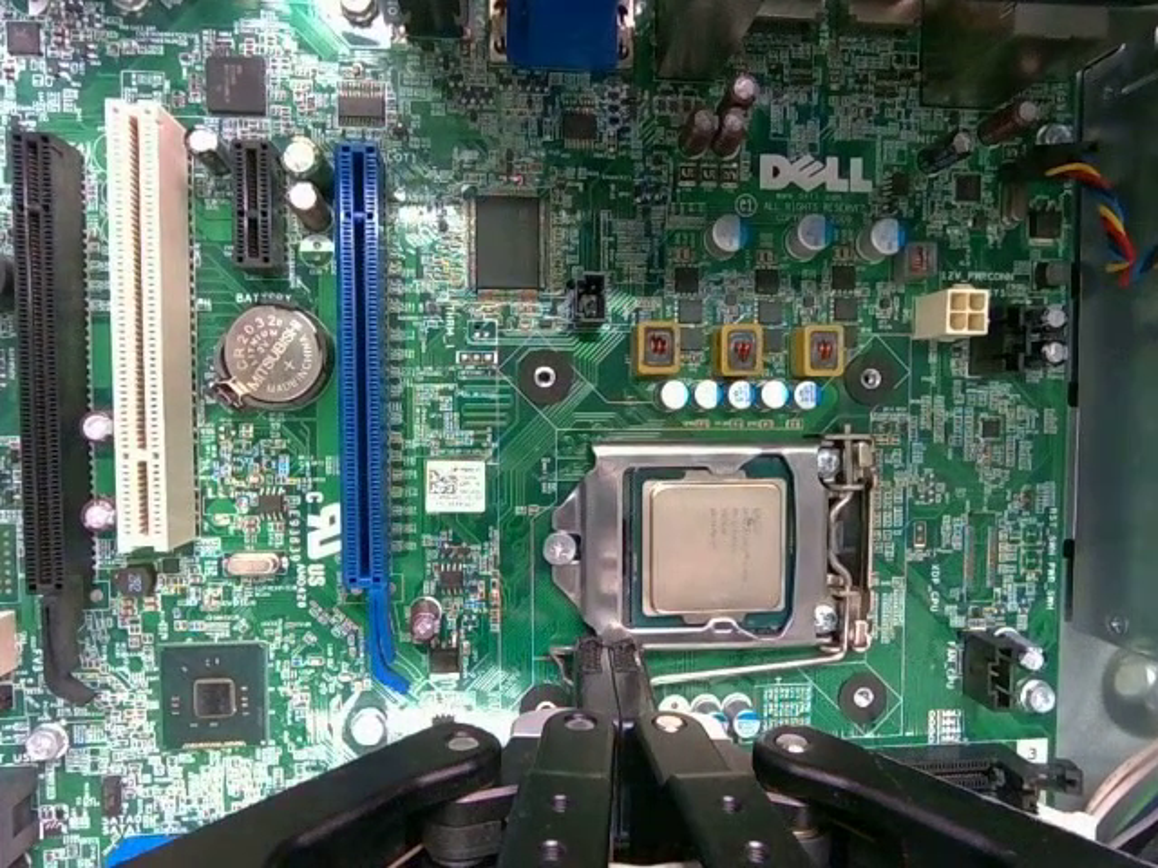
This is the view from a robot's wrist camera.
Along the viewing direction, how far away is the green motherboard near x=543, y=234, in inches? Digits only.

6.1

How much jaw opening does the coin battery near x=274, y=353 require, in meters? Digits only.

0.022

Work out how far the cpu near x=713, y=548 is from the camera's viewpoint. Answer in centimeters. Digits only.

15.8

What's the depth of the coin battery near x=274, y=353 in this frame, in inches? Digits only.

5.8

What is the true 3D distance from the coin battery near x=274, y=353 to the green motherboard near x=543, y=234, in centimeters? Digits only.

6.2

